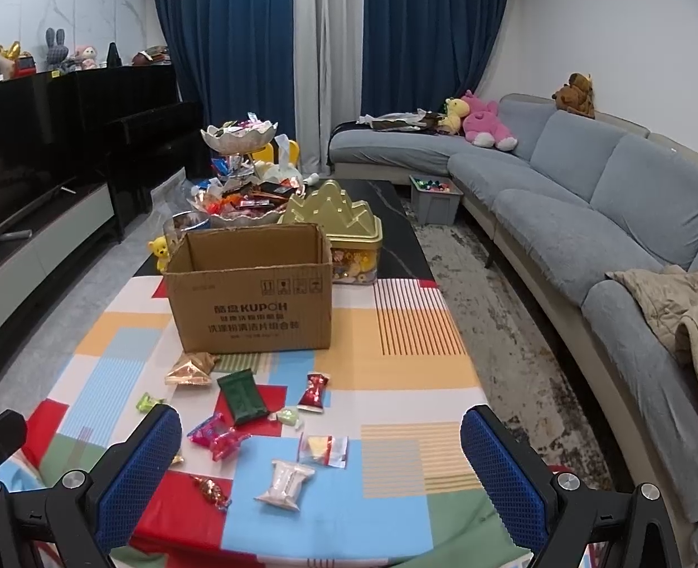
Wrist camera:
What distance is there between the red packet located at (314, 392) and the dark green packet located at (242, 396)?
About 9.9 centimetres.

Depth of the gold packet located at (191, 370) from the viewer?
About 43.4 centimetres.

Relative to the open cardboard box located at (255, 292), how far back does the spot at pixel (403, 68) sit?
About 195.8 centimetres.

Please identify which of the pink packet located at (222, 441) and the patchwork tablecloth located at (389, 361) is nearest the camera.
The pink packet.

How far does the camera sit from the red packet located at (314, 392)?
About 43.7 centimetres.

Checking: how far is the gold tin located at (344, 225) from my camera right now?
About 63.3 centimetres.

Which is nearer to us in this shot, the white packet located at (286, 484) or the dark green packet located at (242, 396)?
The white packet.

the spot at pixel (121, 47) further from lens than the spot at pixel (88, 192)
Yes.

